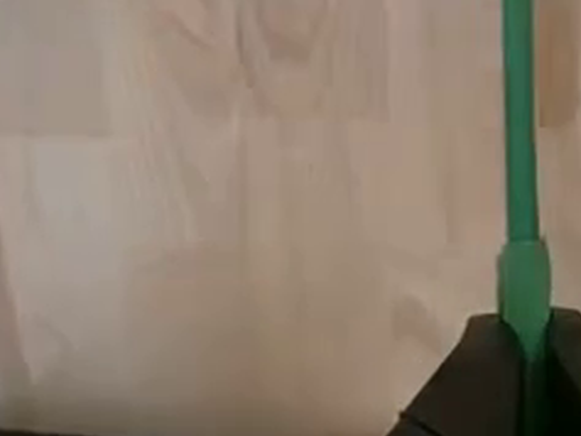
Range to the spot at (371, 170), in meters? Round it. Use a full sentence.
The z-distance from the camera to the spot at (371, 170) is 0.26 m.
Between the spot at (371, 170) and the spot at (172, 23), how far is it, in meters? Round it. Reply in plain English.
Straight-line distance, the spot at (172, 23) to the spot at (371, 170): 0.08 m.
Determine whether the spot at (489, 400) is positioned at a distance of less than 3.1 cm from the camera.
No
